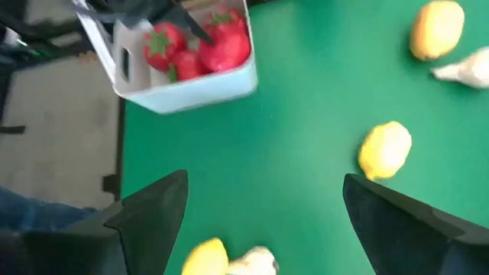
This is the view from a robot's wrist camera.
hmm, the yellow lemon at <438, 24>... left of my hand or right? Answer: Right
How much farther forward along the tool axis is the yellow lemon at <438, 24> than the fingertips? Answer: 22.6 cm
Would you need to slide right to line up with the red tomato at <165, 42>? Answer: No
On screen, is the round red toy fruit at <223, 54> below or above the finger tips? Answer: Above
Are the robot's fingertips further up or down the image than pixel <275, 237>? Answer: Up
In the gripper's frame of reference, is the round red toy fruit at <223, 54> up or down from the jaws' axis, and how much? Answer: Up: 4.7 cm
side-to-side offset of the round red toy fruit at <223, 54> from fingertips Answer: Left: 3.8 cm
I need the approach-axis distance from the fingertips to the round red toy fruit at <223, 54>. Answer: 22.1 cm
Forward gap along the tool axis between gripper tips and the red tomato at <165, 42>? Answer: 28.1 cm
